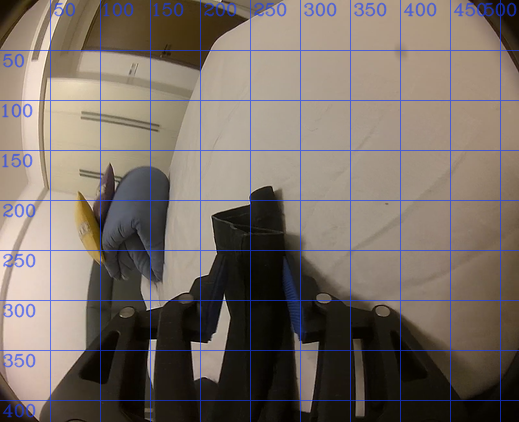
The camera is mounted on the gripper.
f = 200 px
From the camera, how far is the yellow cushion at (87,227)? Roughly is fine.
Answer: roughly 0.9 metres
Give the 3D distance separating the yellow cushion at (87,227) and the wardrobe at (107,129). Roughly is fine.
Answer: roughly 1.8 metres
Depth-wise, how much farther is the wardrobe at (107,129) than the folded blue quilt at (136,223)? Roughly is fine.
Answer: roughly 1.1 metres
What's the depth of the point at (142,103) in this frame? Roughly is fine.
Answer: roughly 1.9 metres
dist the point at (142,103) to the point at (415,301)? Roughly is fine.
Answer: roughly 2.8 metres
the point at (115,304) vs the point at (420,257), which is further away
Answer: the point at (115,304)
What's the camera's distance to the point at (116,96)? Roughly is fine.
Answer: roughly 1.7 metres
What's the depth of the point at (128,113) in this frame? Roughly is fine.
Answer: roughly 1.9 metres
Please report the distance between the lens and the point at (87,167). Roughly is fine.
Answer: roughly 2.0 metres
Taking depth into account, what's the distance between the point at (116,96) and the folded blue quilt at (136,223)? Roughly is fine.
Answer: roughly 2.1 metres
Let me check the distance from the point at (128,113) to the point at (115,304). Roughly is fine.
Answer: roughly 2.2 metres
